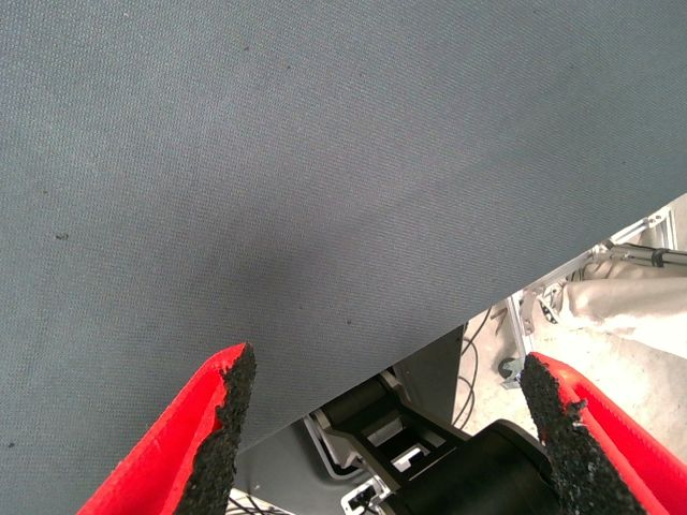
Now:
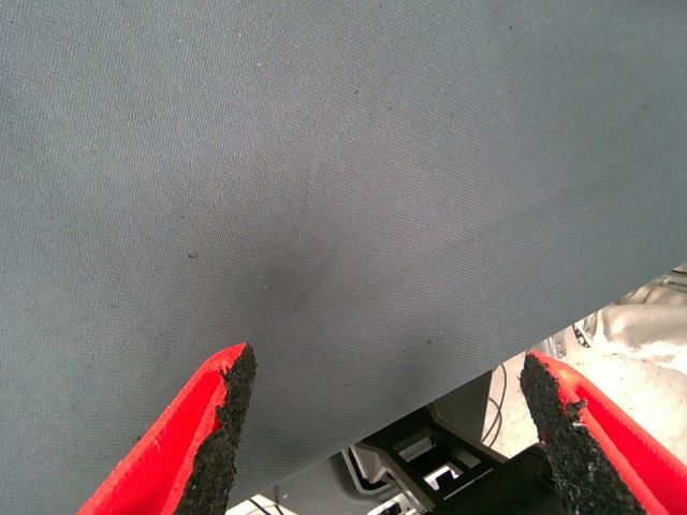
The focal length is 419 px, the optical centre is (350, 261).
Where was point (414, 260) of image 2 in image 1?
[326, 234]
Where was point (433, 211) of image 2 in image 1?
[344, 181]
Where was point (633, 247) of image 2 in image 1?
[567, 215]
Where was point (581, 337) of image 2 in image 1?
[548, 313]
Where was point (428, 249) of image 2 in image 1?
[342, 222]
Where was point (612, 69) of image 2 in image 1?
[536, 25]
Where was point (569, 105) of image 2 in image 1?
[491, 64]
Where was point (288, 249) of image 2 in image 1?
[178, 226]
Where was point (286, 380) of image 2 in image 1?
[186, 370]
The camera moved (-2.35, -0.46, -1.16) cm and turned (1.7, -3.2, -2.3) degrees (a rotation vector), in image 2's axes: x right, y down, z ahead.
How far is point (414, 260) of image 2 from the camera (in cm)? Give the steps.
Same point in image 1: (326, 234)
Lens distortion: small
With the camera's turn undone = (326, 234) rotated by (-1.7, 3.2, 2.3) degrees = (350, 246)
Disparity in x = 350 - 414 = -64 px
Pixels from centre = 350 - 350 = 0 px
Depth = (focal length * move right - pixels from centre * move ahead) / disparity = (419 * (-2.35) - 0 * (-1.16)) / (-64) = (-984.65 - 0) / (-64) = -984.65 / (-64) = 15.4 cm
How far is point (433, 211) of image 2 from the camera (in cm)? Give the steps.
Same point in image 1: (344, 181)
Lens distortion: small
With the camera's turn undone = (344, 181) rotated by (-1.7, 3.2, 2.3) degrees = (370, 194)
Disparity in x = 370 - 433 = -63 px
Pixels from centre = 370 - 350 = 20 px
Depth = (focal length * move right - pixels from centre * move ahead) / disparity = (419 * (-2.35) - 20 * (-1.16)) / (-63) = (-984.65 - (-23.2)) / (-63) = -961.45 / (-63) = 15.3 cm
